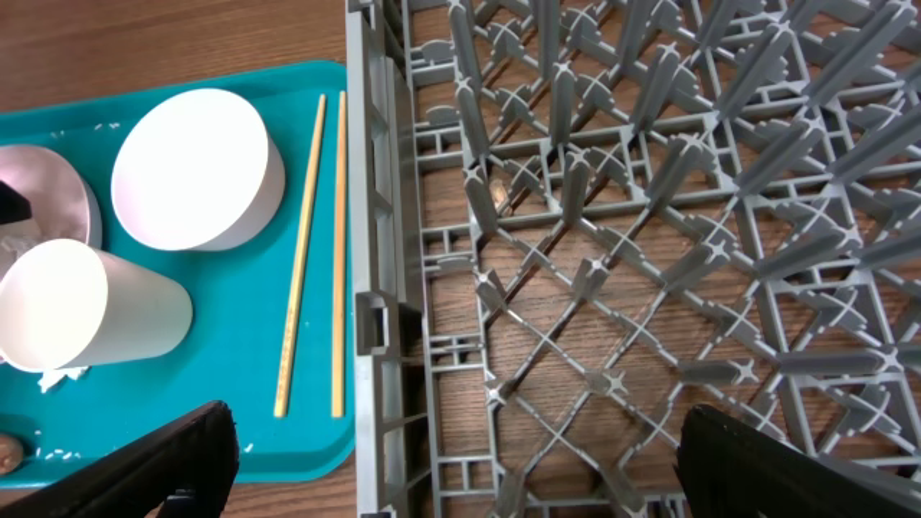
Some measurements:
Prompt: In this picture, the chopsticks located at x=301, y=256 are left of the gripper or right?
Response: left

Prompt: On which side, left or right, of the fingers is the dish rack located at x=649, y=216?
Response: right

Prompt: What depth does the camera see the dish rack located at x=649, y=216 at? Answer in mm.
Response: 291

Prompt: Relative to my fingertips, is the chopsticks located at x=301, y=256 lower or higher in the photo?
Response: higher

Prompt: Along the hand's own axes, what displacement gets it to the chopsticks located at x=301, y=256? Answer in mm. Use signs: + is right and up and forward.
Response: -113, -68, 232

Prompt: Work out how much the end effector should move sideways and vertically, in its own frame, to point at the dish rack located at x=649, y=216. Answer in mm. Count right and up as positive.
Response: 119, -27

